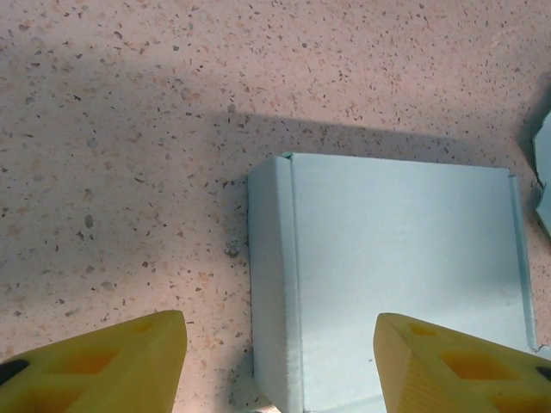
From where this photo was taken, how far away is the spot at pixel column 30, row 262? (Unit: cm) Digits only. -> 13.1
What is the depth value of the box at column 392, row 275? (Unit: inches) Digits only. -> 5.9
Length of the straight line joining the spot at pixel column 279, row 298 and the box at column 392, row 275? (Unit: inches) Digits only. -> 2.1
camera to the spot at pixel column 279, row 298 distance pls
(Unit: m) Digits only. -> 0.134
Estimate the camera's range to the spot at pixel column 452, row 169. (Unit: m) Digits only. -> 0.174
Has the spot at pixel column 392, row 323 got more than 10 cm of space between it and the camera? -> Nope
